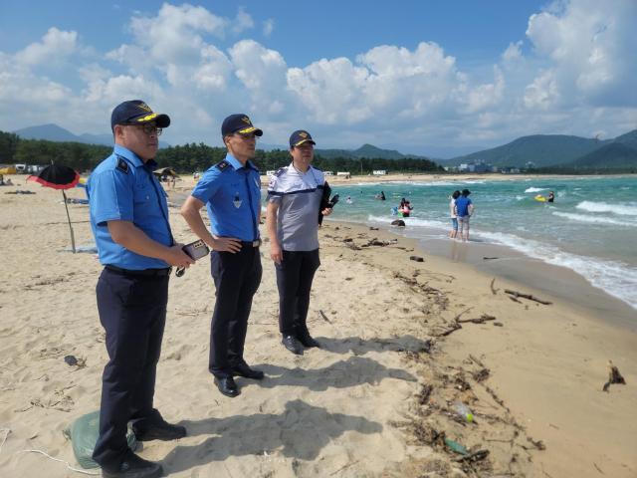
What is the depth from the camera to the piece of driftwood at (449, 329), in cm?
526.6
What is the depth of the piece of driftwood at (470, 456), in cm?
285.2
